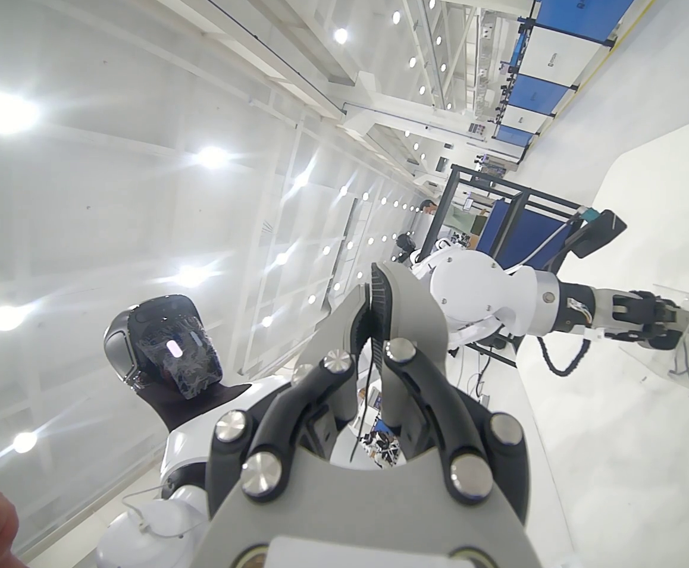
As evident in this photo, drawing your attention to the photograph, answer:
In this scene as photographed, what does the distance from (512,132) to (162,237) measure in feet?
18.868

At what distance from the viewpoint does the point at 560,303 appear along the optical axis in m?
0.277

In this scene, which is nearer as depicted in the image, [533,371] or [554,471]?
[554,471]

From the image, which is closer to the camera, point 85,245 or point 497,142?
point 85,245

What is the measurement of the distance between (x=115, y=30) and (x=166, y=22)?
0.477 m

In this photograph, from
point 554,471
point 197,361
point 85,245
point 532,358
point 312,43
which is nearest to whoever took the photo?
point 554,471

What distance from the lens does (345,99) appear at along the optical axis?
484.2 centimetres

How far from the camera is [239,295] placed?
4780 mm

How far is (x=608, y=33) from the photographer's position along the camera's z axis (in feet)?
8.338

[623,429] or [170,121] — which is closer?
[623,429]

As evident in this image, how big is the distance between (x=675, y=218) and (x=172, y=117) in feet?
12.995

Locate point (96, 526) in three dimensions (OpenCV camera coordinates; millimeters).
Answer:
(-3473, 3384, 3756)

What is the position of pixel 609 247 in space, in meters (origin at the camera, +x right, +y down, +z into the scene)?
(0.540, -0.073, 0.529)

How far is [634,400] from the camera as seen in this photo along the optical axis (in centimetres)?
32.4

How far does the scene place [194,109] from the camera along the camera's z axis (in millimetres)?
3201

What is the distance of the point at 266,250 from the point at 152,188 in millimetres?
1917

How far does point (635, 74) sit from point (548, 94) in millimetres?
1724

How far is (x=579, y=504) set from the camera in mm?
340

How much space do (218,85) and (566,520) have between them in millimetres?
4272

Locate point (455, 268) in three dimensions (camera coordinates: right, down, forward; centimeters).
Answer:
(11.9, -1.6, 29.3)

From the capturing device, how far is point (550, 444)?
0.464 m

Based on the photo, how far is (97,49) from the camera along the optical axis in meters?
2.361

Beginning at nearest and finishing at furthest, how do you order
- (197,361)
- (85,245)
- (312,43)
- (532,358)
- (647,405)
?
1. (647,405)
2. (197,361)
3. (532,358)
4. (85,245)
5. (312,43)
